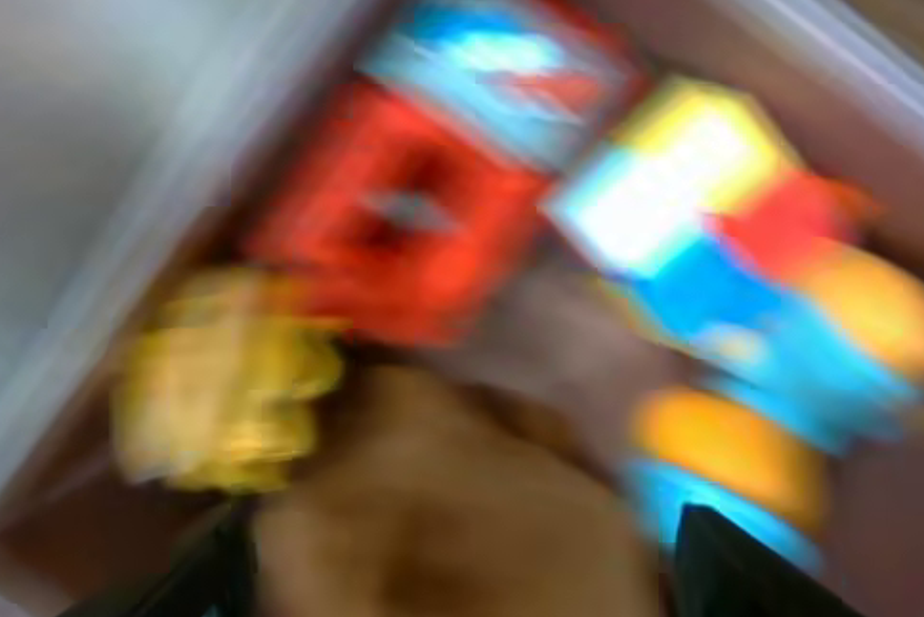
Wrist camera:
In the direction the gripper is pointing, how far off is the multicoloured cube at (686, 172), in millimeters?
Roughly 81 millimeters.

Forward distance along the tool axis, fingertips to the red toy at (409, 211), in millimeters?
Roughly 75 millimeters.

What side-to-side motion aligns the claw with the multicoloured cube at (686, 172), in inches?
2.1 inches to the right.

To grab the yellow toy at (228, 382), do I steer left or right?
Left.

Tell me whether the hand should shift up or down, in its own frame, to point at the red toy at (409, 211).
Up.

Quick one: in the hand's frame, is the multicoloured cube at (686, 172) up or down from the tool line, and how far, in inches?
1.5 inches up.

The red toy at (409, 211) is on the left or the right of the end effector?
Left.

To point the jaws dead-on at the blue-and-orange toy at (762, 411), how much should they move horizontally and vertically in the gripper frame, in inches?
3.1 inches to the right and 1.0 inches down.

